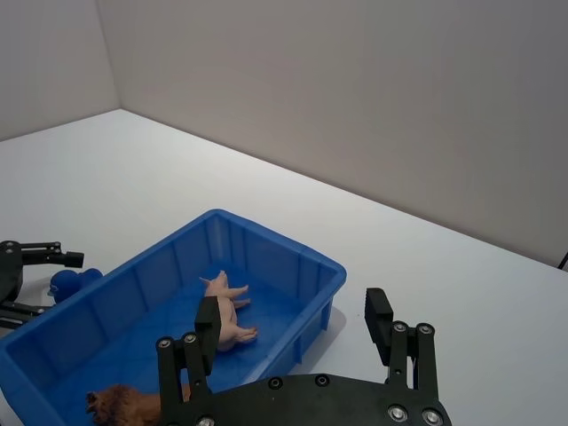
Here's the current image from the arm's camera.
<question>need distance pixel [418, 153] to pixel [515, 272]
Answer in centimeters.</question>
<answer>About 19.5 centimeters apart.</answer>
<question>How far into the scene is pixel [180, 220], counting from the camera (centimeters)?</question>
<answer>51.2 centimeters from the camera.</answer>
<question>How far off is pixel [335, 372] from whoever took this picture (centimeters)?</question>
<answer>It's about 32.1 centimeters away.</answer>
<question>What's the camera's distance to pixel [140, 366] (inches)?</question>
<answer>The depth is 12.5 inches.</answer>
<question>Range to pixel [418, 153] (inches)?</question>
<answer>Depth: 19.3 inches.</answer>
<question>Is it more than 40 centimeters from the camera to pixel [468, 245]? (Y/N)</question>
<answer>Y.</answer>
